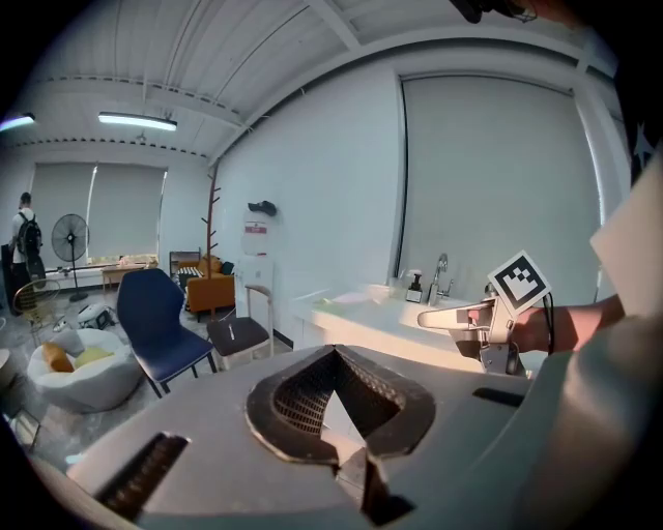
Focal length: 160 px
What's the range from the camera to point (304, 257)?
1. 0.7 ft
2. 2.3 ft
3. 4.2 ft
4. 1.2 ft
3
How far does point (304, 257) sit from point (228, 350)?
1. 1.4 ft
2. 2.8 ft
2
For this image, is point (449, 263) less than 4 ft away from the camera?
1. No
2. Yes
2
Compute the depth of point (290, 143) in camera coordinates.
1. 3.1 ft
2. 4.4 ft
2
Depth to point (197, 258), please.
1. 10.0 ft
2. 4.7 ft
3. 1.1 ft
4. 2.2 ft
1
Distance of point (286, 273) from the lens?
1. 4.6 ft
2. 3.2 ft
1
